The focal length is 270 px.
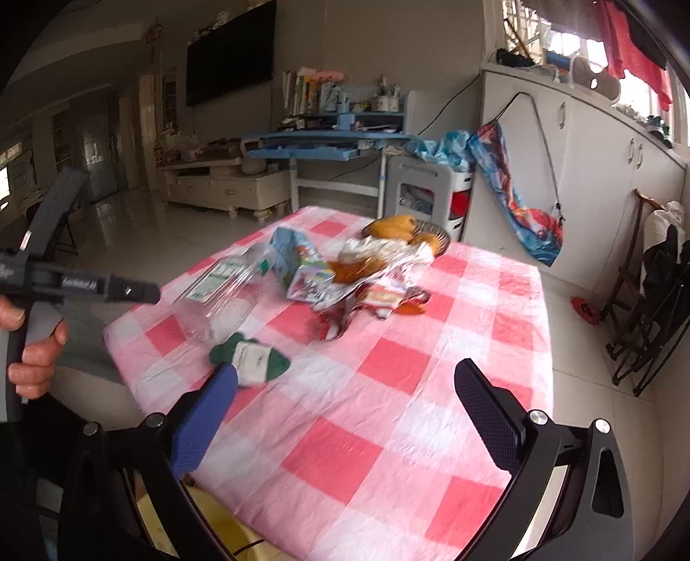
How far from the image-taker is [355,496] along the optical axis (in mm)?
141

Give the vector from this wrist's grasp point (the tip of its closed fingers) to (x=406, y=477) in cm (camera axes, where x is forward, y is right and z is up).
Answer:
(2.2, 4.2, -9.7)

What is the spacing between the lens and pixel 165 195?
7.104 feet

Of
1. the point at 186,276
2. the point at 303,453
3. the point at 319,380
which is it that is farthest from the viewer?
the point at 186,276

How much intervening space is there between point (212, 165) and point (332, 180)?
909 millimetres

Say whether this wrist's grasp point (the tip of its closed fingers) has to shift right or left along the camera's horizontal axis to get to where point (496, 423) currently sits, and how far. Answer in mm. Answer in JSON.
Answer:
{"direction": "right", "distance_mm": 49}

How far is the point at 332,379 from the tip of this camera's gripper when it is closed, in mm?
109

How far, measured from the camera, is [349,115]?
3.358 feet

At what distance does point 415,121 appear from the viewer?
119.6cm

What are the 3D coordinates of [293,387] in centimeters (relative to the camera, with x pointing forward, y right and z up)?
(21.9, -4.5, -8.6)

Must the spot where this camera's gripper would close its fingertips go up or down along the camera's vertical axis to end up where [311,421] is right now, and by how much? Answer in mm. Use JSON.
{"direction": "down", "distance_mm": 68}

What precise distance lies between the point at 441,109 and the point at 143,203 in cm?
327.7

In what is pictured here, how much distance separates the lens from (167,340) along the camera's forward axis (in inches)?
9.81

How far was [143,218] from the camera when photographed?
1.968m

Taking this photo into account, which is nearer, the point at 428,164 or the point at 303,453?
the point at 303,453

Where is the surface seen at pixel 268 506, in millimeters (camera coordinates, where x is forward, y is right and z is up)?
(129, -52, -147)

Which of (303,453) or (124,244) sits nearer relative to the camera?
(303,453)

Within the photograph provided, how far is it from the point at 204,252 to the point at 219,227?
0.355 meters

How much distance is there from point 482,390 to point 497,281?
33.5 cm

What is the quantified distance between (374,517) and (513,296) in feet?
1.083

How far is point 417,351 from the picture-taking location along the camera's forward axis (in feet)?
0.837

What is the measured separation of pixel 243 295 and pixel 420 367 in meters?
0.197

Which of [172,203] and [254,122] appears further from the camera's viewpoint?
[172,203]

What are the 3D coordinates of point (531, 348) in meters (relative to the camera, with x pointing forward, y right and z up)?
(0.246, 0.215, -0.067)

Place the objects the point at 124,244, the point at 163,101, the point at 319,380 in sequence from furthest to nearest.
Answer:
the point at 163,101
the point at 124,244
the point at 319,380

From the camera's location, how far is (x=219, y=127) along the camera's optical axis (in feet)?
6.087

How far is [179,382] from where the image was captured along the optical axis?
0.683 ft
